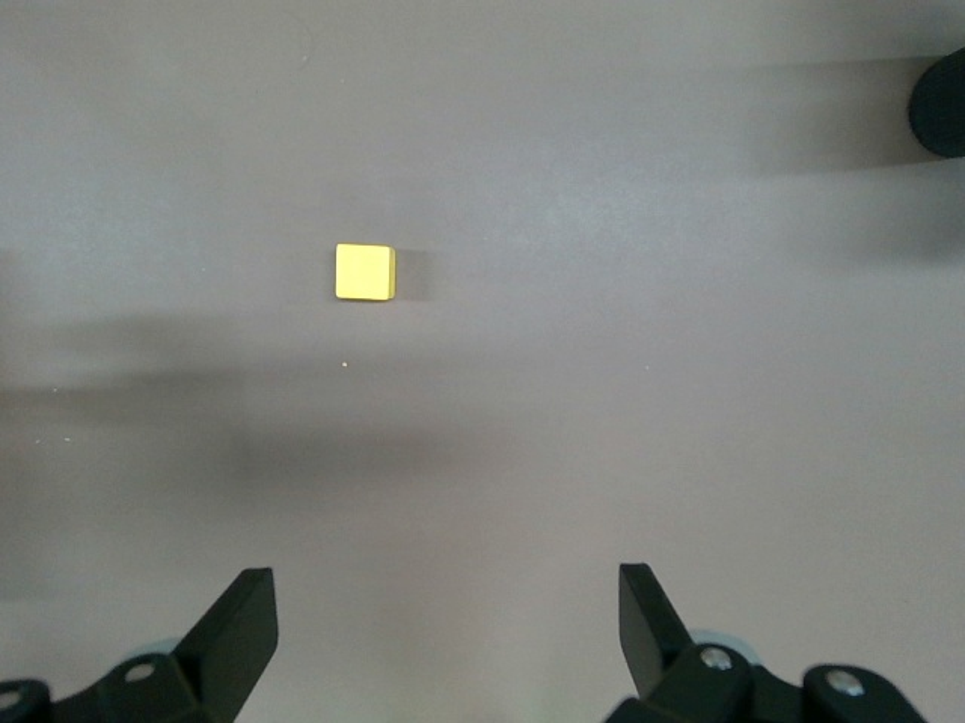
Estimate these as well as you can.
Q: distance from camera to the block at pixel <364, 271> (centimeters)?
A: Roughly 54.1 cm from the viewpoint.
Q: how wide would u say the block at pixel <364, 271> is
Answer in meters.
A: About 0.056 m.
